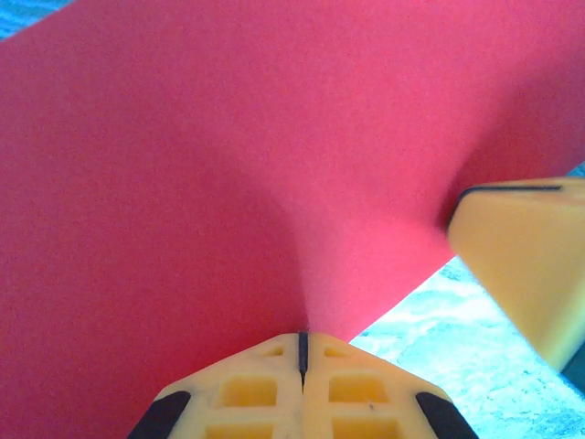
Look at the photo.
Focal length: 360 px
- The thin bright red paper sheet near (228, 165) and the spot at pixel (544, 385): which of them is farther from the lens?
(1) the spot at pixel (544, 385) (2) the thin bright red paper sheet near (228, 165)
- 1
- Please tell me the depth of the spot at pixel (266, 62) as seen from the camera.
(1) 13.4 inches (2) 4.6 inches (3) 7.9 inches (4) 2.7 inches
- 4
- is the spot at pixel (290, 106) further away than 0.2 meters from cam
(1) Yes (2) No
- 2
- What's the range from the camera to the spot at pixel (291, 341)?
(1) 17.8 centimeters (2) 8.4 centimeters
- 2
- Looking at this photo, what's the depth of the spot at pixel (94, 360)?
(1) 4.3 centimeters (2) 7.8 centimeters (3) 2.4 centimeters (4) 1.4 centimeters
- 2
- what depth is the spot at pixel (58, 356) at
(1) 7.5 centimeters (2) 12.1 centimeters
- 1
